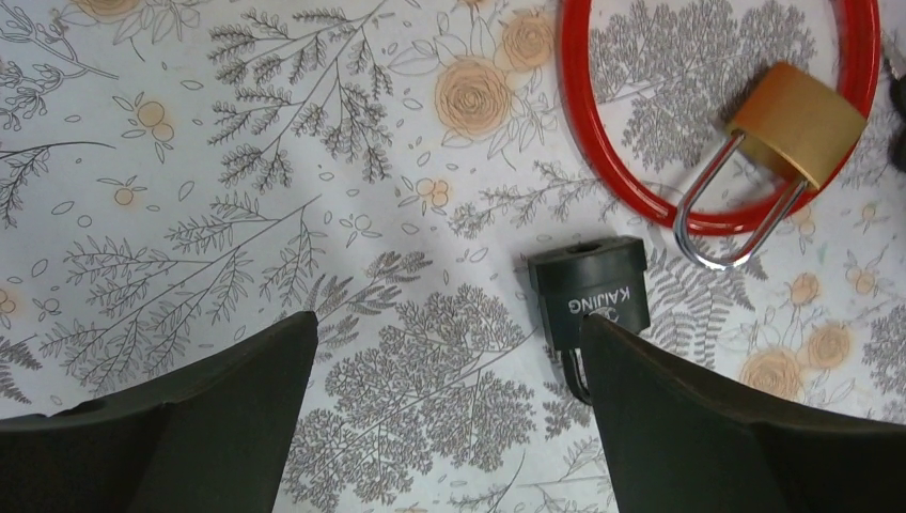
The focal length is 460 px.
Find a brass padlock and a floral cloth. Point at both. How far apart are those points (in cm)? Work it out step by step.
Brass padlock: pixel (797, 125), depth ≈ 23.0 cm
Floral cloth: pixel (278, 157), depth ≈ 22.8 cm
Difference in the image plane ≈ 26.2 cm
Depth difference = 23.0 - 22.8 = 0.2 cm
Distance = sqrt(difference in the image plane^2 + depth difference^2) = sqrt(26.2^2 + 0.2^2) = 26.2 cm
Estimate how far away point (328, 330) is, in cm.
24.0
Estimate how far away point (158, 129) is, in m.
0.22
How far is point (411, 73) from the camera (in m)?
0.23
